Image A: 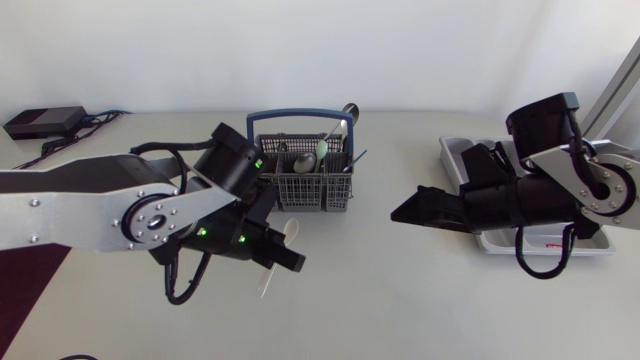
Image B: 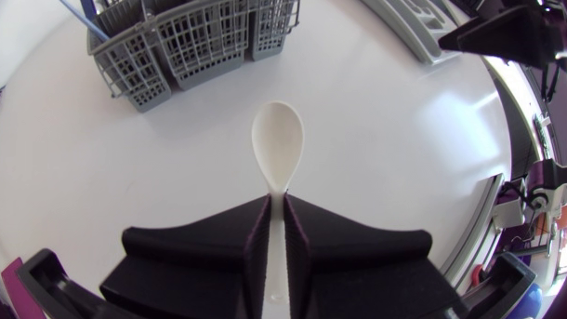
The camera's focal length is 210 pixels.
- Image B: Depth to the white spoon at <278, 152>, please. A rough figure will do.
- Approx. 0.11 m.
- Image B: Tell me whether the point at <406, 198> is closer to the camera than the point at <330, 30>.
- Yes.
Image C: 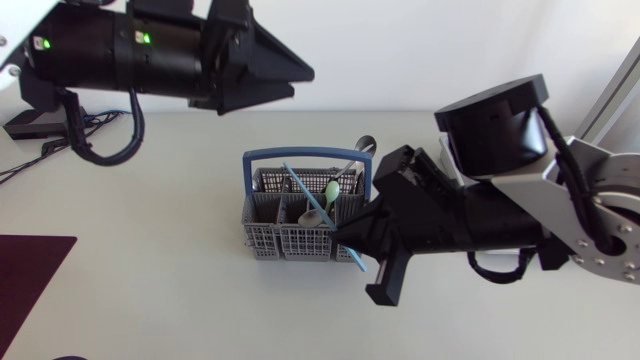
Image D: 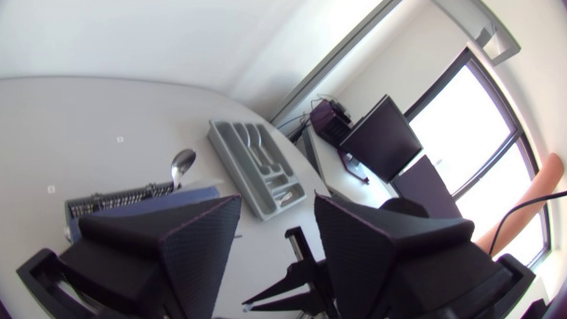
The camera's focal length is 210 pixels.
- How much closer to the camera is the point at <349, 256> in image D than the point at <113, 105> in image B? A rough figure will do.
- 0.14 m.
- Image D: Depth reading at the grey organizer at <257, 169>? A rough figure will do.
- Approx. 0.66 m.
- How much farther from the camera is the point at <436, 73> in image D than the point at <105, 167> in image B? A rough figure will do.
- 1.47 m.
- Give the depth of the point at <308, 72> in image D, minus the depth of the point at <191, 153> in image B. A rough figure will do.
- 1.14 m.
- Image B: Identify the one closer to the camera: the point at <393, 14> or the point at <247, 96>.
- The point at <247, 96>.
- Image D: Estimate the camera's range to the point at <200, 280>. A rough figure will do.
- Approx. 0.06 m.
